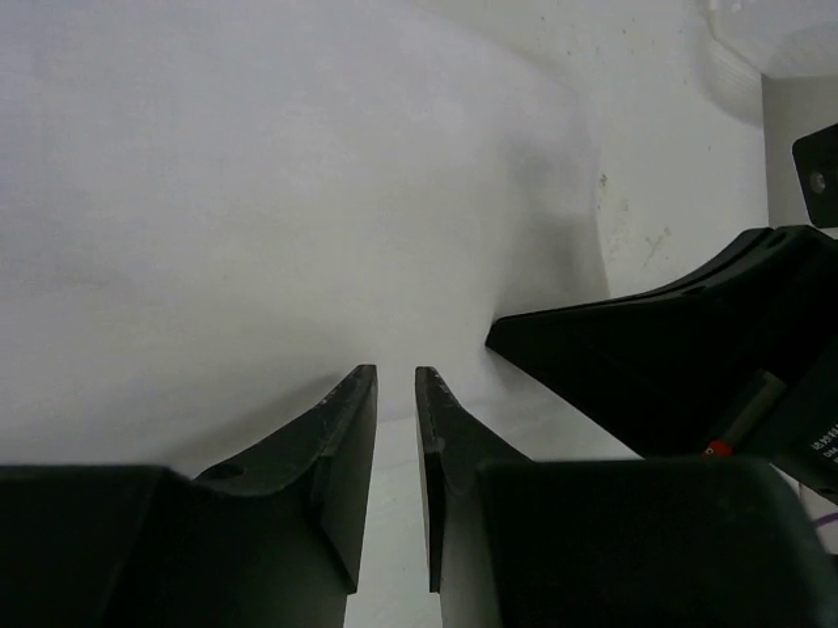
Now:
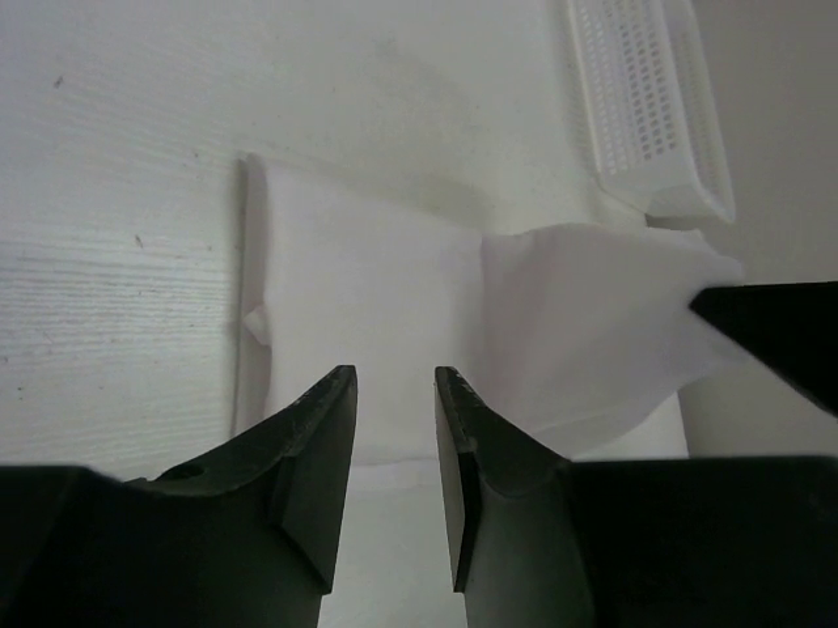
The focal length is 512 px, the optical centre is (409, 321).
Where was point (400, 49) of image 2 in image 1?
out of view
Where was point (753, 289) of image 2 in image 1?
moved
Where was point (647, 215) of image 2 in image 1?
[764, 75]
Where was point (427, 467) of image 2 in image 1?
hidden
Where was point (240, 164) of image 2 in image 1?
out of view
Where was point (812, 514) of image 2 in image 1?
on the gripper
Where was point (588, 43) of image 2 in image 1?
out of view
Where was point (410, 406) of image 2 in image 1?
[440, 346]
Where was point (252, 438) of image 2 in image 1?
on the gripper
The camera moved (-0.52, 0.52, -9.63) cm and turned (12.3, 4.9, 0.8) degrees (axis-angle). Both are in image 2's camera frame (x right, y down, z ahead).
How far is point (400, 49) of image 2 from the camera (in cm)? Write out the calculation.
In image 1: out of view, so can't triangulate
Estimated depth: about 35.7 cm
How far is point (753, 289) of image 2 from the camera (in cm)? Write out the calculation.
In image 1: it moved, so can't triangulate
Estimated depth: about 24.7 cm
